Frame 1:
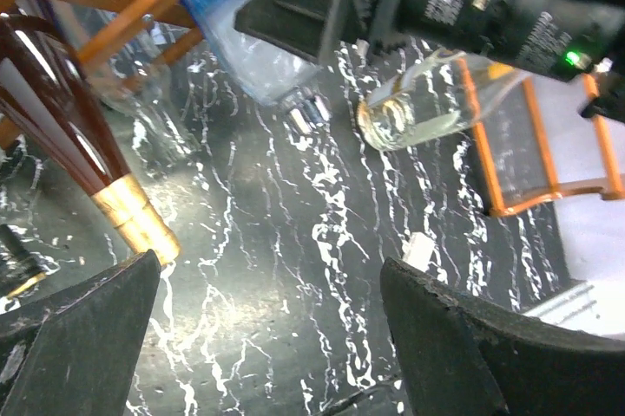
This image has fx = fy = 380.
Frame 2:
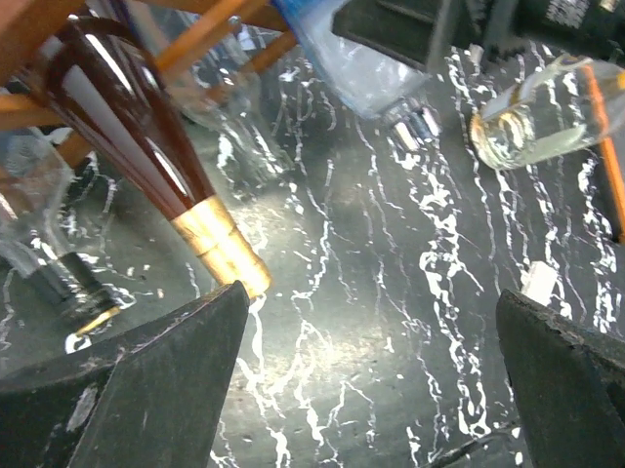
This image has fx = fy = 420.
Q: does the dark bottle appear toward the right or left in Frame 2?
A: Left
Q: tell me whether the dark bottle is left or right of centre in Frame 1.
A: Left
